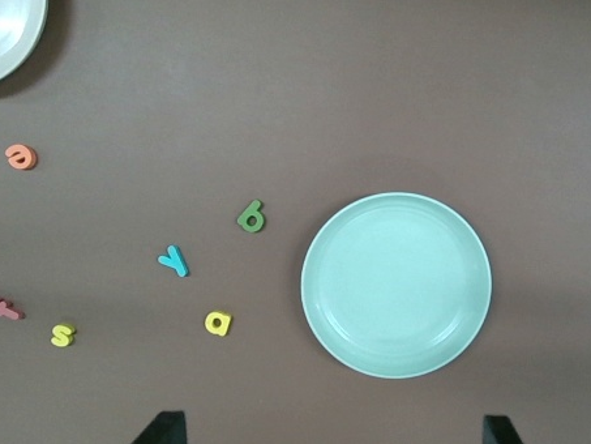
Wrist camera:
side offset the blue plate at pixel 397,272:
Right by 4.1 centimeters.
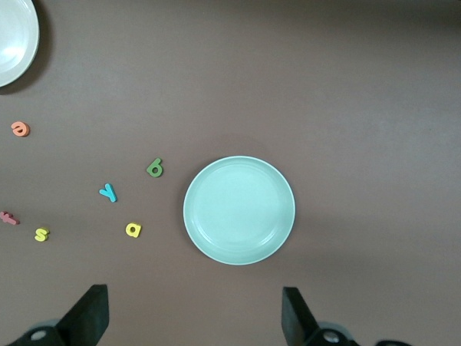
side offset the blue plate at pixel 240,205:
Right by 5.7 centimeters.
